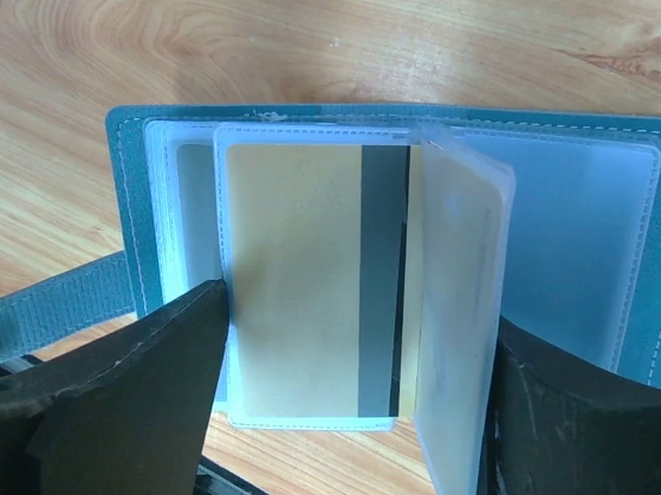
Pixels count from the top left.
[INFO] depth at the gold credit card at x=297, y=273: 13.5 centimeters.
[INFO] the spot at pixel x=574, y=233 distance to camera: 12.2 centimeters.
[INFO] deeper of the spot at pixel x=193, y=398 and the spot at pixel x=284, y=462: The spot at pixel x=284, y=462.
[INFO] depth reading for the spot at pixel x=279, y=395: 14.8 centimeters.
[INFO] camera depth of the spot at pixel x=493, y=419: 9.5 centimeters.
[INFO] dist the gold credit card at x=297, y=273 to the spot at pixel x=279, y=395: 3.9 centimeters.
